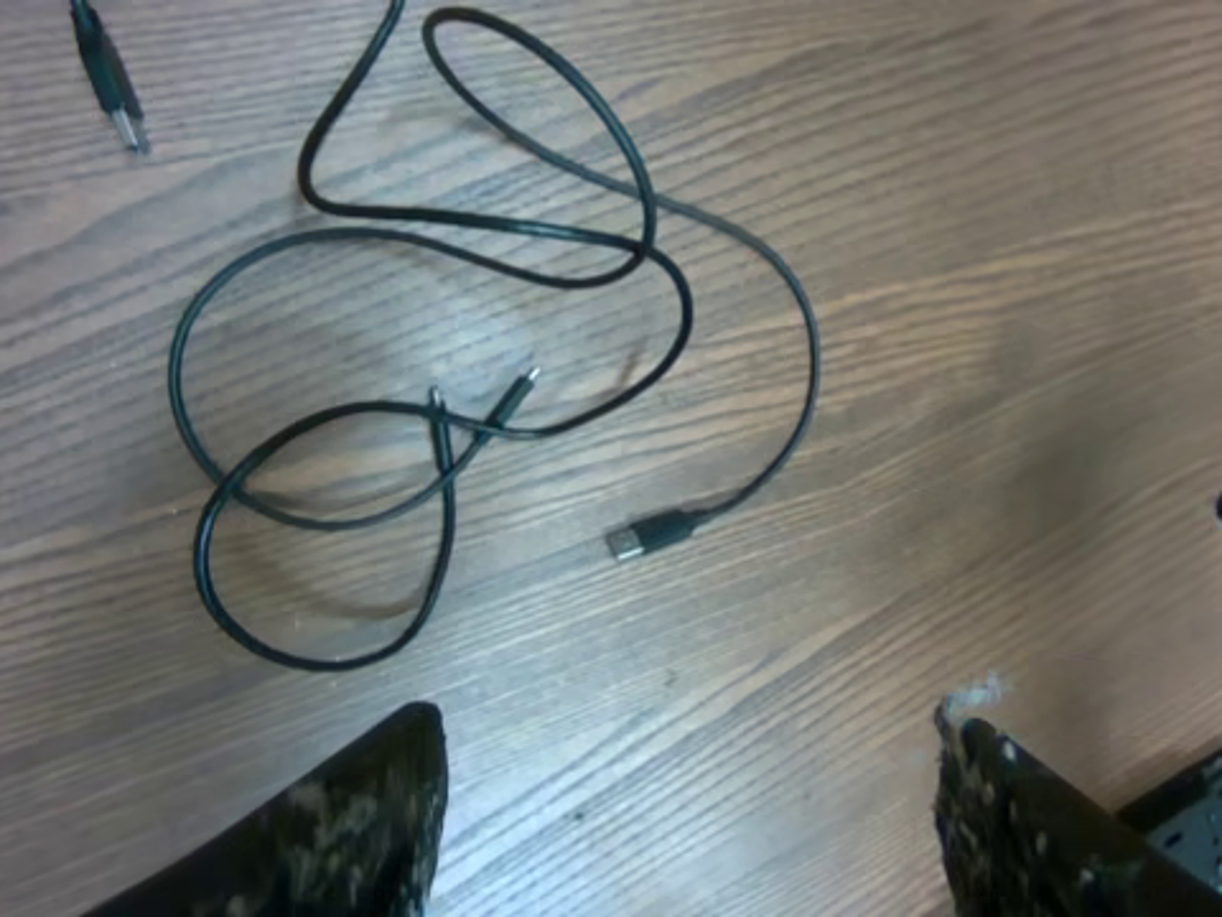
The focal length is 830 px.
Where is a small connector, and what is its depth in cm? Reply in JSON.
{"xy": [660, 531], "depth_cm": 39.6}
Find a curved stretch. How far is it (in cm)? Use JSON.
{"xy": [490, 429], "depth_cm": 36.2}
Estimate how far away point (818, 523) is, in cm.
43.0
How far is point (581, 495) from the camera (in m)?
0.382
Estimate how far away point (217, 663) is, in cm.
33.4
